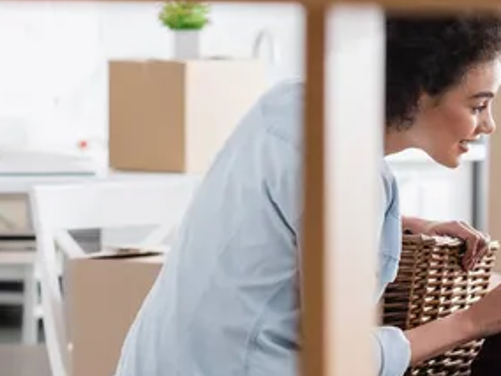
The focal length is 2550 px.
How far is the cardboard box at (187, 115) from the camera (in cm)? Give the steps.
Endpoints: (108, 86), (267, 86)
Physical size ≈ 37.8 cm
Size in the image = 267 − 108 = 159 px
Distance = focal length × physical size ÷ size in the image = 2550 × 37.8 ÷ 159 = 606.2 cm
